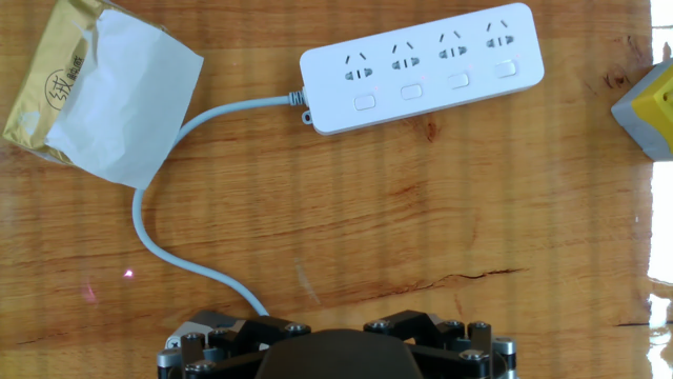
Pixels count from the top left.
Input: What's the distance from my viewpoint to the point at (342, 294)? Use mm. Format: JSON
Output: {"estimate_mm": 454}
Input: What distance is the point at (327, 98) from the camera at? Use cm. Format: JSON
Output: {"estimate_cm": 42.1}
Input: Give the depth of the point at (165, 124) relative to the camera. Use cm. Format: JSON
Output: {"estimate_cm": 42.0}
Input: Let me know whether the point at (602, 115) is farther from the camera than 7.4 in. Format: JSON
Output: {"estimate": true}
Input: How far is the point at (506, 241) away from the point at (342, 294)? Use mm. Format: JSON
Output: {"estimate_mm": 164}
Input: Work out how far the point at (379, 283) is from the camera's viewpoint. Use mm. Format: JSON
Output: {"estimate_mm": 454}
